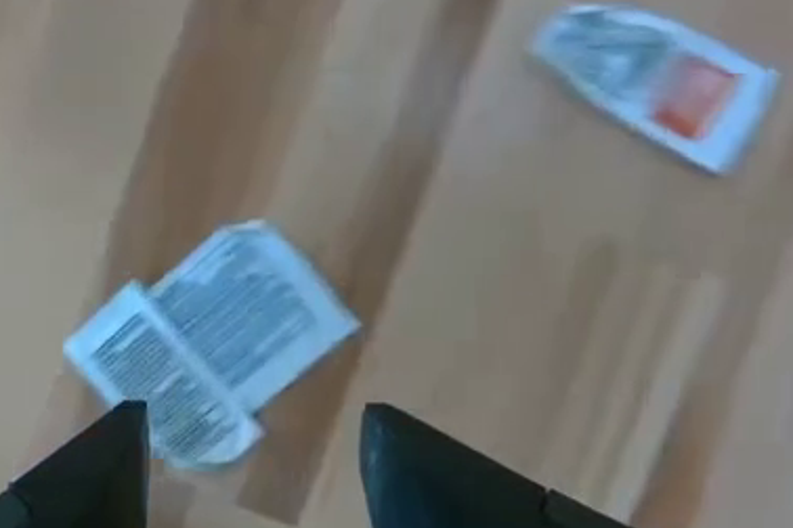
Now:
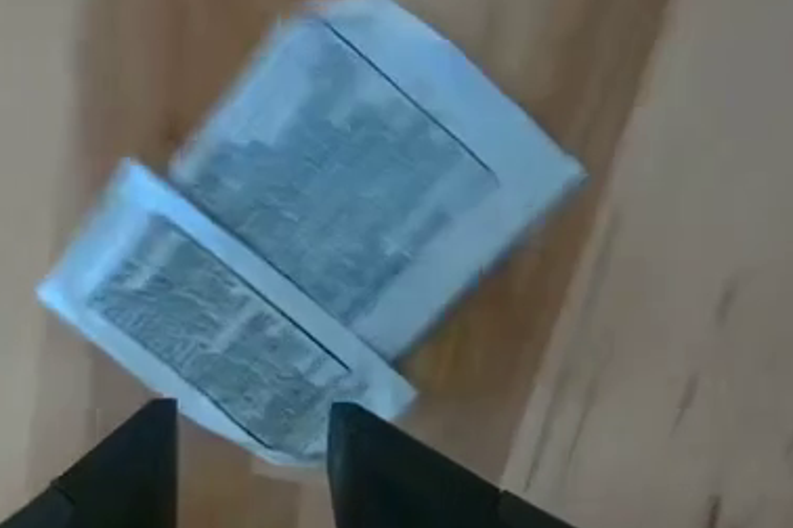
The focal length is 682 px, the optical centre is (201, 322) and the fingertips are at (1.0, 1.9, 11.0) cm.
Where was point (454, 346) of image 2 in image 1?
[287, 410]
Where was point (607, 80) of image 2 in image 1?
[373, 280]
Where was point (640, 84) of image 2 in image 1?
[390, 282]
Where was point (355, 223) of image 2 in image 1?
[241, 333]
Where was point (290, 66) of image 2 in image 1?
[219, 248]
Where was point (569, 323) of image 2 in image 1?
[349, 403]
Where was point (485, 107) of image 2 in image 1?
[311, 286]
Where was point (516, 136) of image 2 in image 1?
[327, 301]
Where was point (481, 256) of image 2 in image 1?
[305, 361]
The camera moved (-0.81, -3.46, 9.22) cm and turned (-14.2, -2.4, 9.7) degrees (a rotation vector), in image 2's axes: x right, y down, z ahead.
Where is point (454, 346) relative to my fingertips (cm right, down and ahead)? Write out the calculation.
In image 1: (287, 410)
Lens distortion: small
Corrected for the turn = (287, 410) rotated by (14.2, 2.4, -9.7) degrees = (316, 223)
Disparity in x = 316 - 454 = -138 px
Pixels from centre = 316 - 201 = 115 px
Depth = (focal length * move right - pixels from centre * move ahead) / disparity = (682 * (-0.81) - 115 * 9.22) / (-138) = (-552.42 - 1060.3) / (-138) = -1612.72 / (-138) = 11.7 cm
Right of the camera = (x - centre x) * depth / focal length = (454 - 201) * 11.7 / 682 = 4.3 cm
Down from the camera = (y - centre y) * depth / focal length = (346 - 322) * 11.7 / 682 = 0.4 cm
From the fingertips = (right, down, depth) - fingertips = (4.3, 0.4, 11.7) - (1.0, 1.9, 11.0) = (3.3, -1.5, 0.7) cm
Is that point where the fingertips would close? maybe
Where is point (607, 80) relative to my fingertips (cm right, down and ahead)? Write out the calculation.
In image 1: (373, 280)
Lens distortion: small
Corrected for the turn = (373, 280) rotated by (14.2, 2.4, -9.7) degrees = (389, 70)
Disparity in x = 389 - 607 = -218 px
Pixels from centre = 389 - 201 = 188 px
Depth = (focal length * move right - pixels from centre * move ahead) / disparity = (682 * (-0.81) - 188 * 9.22) / (-218) = (-552.42 - 1733.36) / (-218) = -2285.78 / (-218) = 10.5 cm
Right of the camera = (x - centre x) * depth / focal length = (607 - 201) * 10.5 / 682 = 6.3 cm
Down from the camera = (y - centre y) * depth / focal length = (80 - 322) * 10.5 / 682 = -3.7 cm
From the fingertips = (right, down, depth) - fingertips = (6.3, -3.7, 10.5) - (1.0, 1.9, 11.0) = (5.3, -5.6, -0.5) cm
Is that point where the fingertips would close? no
